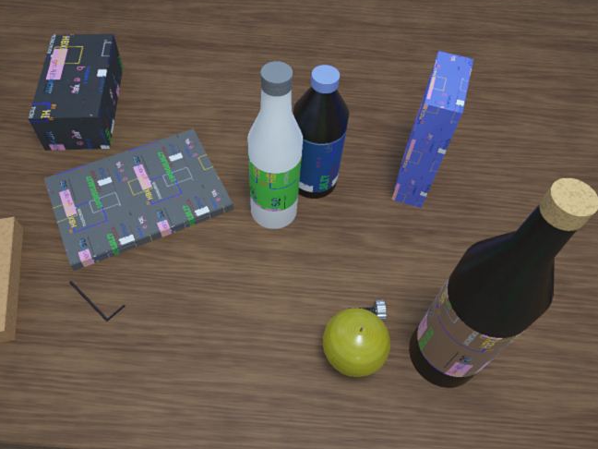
**Of the two, the bottle at x=275, y=151 and the spot at pixel x=238, y=102, which one is farther back?**
The spot at pixel x=238, y=102

**Of the two, the spot at pixel x=376, y=363 and the spot at pixel x=138, y=233, which one is farther back?**
The spot at pixel x=138, y=233

**Of the two, the spot at pixel x=472, y=94 and the box at x=433, y=127, which one is farther back?**
The spot at pixel x=472, y=94

**Next, the distance between the spot at pixel x=238, y=102 and the box at x=433, y=127. Measure in cm.**
32.7 centimeters

